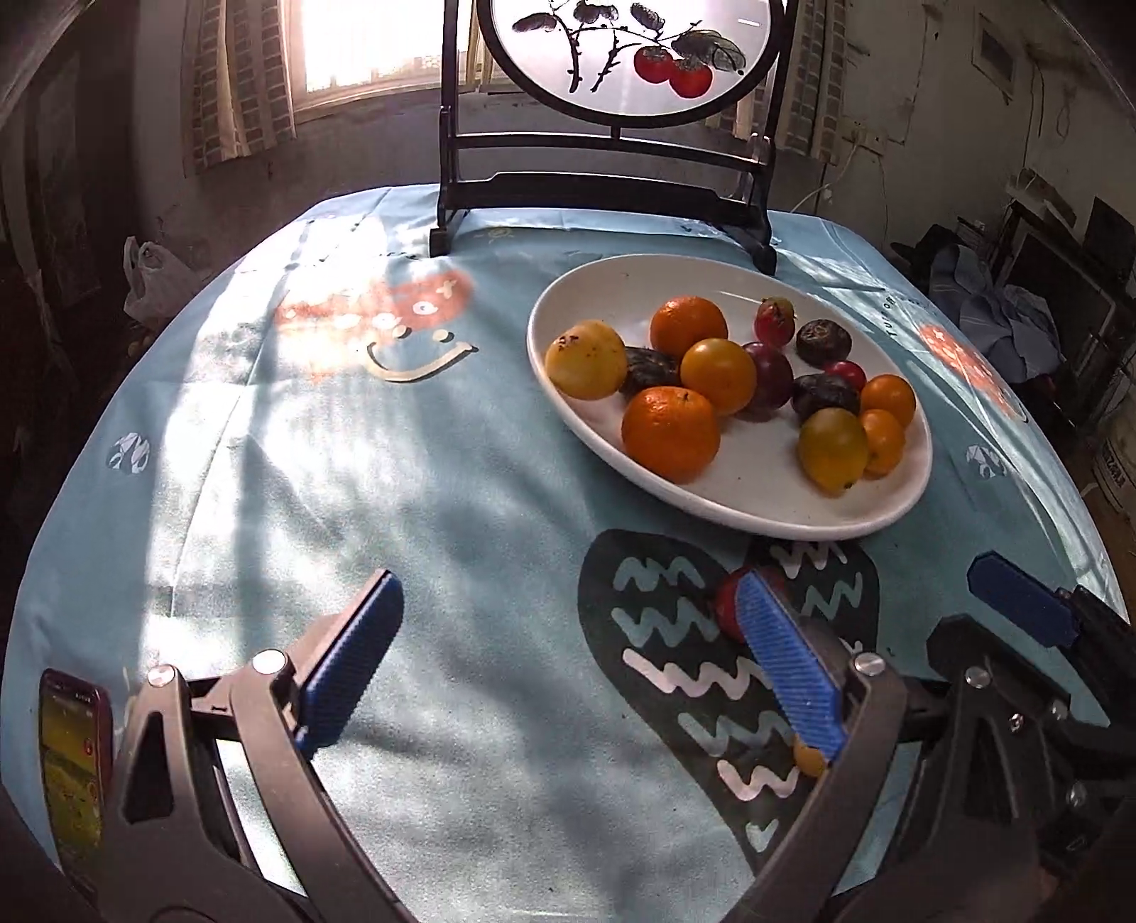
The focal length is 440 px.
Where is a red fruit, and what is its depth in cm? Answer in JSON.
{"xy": [684, 84], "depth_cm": 31.2}
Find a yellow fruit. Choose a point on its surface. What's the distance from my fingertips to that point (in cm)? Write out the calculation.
Where the fingertips would meet: pixel (567, 564), depth ~ 13.1 cm
Yellow fruit: pixel (586, 360), depth ~ 18.8 cm
Ahead = object depth - fingertip depth = 18.8 - 13.1 = 5.7 cm
Right of the fingertips ~ 0.8 cm
Down from the fingertips ~ -7.4 cm
Total distance = sqrt(ahead**2 + right**2 + down**2) = sqrt(5.7**2 + 0.8**2 + (-7.4)**2) = 9.4 cm
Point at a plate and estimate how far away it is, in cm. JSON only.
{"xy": [755, 488], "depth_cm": 19.9}
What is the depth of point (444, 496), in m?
0.193
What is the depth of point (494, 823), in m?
0.105
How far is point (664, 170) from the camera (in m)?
0.905
